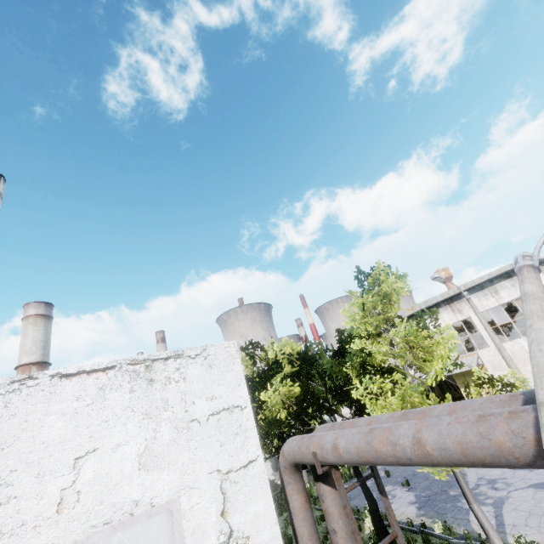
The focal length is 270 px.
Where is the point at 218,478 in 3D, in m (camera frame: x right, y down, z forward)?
(-1.10, 4.27, 5.64)

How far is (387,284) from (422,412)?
17.0 feet

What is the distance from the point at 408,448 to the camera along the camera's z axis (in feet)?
12.8

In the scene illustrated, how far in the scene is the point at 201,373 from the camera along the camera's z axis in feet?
21.5

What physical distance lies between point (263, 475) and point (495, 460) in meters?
4.66

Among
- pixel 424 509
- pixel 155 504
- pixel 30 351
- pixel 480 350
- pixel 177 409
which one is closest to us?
pixel 155 504

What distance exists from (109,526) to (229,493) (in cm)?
213

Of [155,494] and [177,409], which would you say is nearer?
[155,494]

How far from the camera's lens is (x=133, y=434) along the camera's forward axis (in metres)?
5.37

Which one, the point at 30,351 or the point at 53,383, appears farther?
the point at 30,351

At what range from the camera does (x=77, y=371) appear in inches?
216

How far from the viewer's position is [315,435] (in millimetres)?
5898

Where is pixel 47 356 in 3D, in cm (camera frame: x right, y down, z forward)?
(-4900, 1843, 5928)

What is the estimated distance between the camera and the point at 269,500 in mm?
5836

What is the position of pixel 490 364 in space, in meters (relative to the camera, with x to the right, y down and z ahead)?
(17.03, 7.21, 21.25)

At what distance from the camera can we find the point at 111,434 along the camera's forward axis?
5230 millimetres

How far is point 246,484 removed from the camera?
5.79 m

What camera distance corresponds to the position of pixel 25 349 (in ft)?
188

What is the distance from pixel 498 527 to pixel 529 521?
1.04 metres

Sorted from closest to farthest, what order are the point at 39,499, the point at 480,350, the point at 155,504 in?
the point at 39,499
the point at 155,504
the point at 480,350

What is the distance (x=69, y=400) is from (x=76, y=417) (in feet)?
1.17

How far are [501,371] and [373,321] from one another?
721 inches

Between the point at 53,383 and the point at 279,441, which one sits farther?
the point at 279,441
